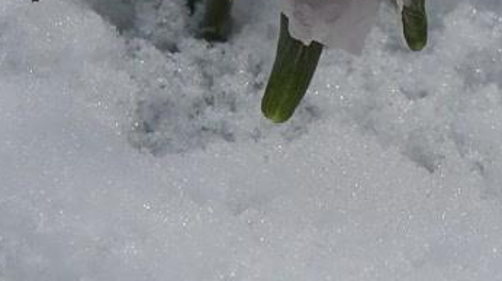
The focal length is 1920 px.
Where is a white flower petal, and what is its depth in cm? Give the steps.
Location: (330, 13)
Endpoints: (280, 5), (375, 21)
Apparent span = sqrt((375 - 280)^2 + (21 - 5)^2) = 96 px
Physical span: about 1.0 cm
Distance = focal length * physical span / apparent span = 1920 * 1.0 / 96 = 20.0 cm
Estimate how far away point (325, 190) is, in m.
0.214
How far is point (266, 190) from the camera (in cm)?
21.3
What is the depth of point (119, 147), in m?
0.214
